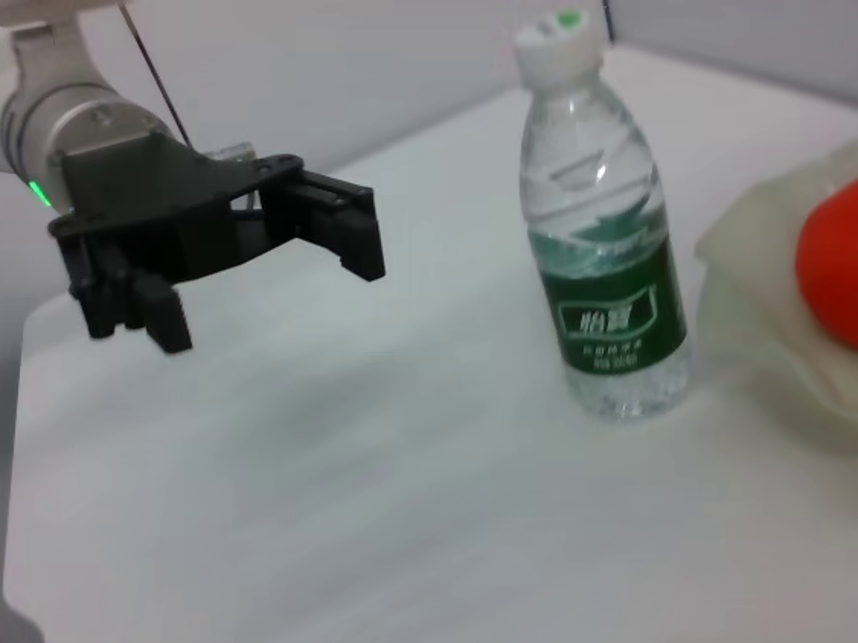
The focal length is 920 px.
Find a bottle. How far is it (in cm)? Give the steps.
Position in the image: (595, 212)
Opposite edges: (530, 232), (663, 199)
Size in the image = √((663 − 530)² + (232 − 199)²) = 137 px
Physical size ≈ 5.7 cm
Distance from the camera = focal length × physical size / size in the image = 920 × 5.7 / 137 = 38.3 cm
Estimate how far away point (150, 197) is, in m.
0.330
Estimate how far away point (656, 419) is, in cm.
43.4
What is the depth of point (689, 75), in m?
0.775
